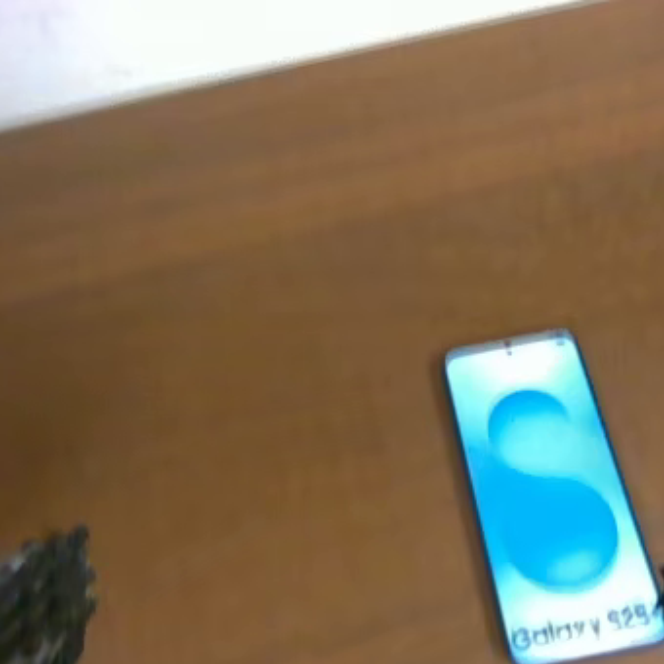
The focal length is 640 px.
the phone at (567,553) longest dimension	16.4 cm
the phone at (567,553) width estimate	7.5 cm
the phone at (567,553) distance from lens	30.5 cm
